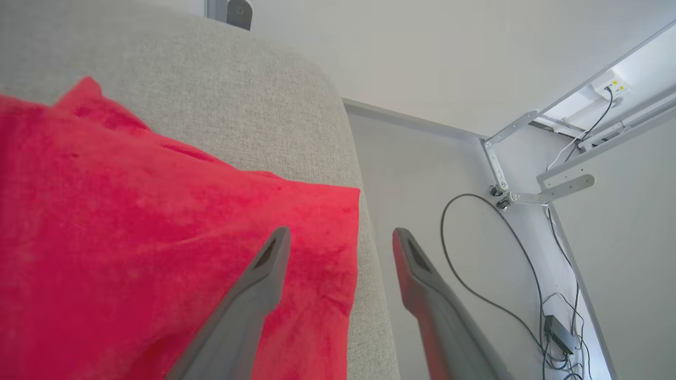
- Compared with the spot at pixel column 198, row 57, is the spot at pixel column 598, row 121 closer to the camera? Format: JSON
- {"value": false}
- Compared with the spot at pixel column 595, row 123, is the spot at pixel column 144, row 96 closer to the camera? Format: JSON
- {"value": true}
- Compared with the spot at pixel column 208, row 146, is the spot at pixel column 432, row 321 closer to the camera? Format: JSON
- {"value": true}
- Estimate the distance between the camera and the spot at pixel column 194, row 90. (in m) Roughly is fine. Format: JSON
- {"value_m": 0.22}
